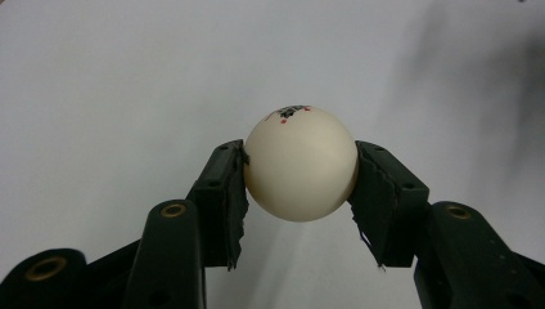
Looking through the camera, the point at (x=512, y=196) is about 18.1 centimetres away.
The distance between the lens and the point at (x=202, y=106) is 19.8 centimetres.
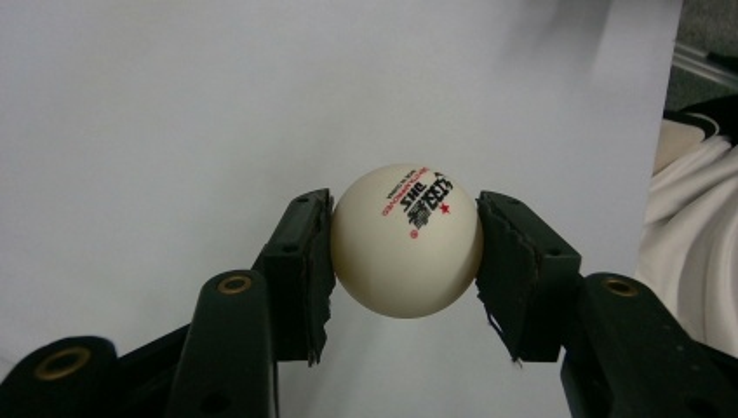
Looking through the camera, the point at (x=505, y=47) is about 27.2 centimetres away.
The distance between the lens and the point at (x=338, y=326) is 19.8 centimetres.
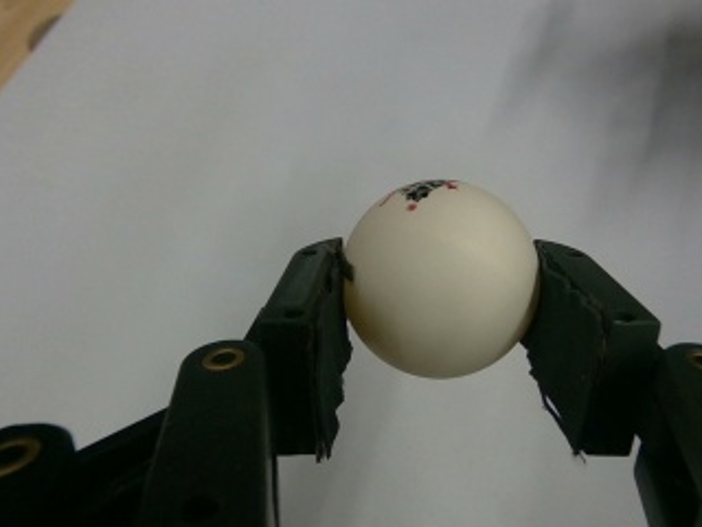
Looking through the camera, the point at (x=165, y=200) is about 29.0 centimetres away.
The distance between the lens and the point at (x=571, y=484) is 21.4 centimetres.
